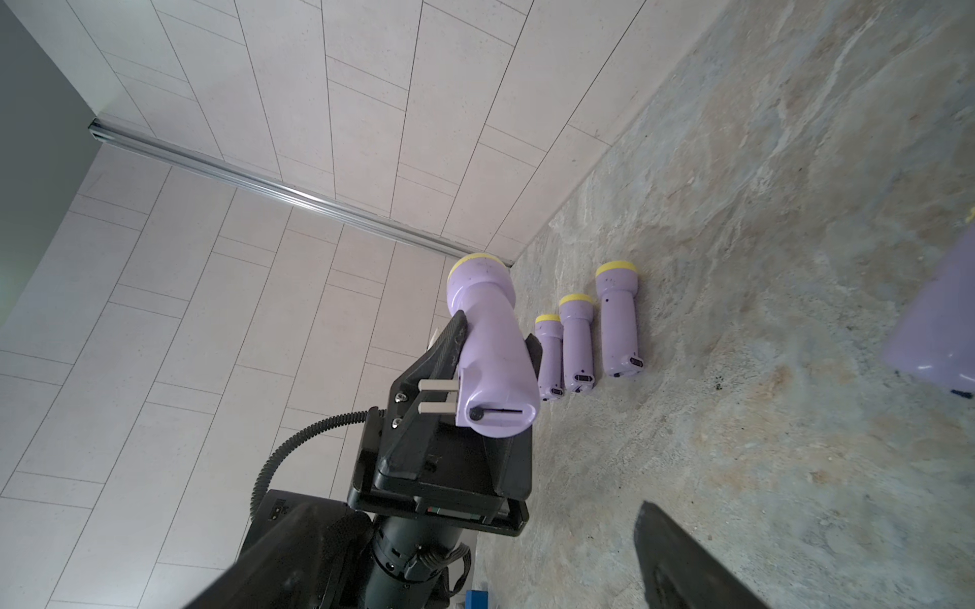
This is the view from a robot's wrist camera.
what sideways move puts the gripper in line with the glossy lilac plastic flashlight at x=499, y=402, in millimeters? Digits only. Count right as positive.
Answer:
11
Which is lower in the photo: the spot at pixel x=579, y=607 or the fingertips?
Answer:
the spot at pixel x=579, y=607
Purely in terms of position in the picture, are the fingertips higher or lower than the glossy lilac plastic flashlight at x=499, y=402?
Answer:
lower
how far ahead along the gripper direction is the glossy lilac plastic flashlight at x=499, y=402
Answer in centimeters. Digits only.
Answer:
5.9
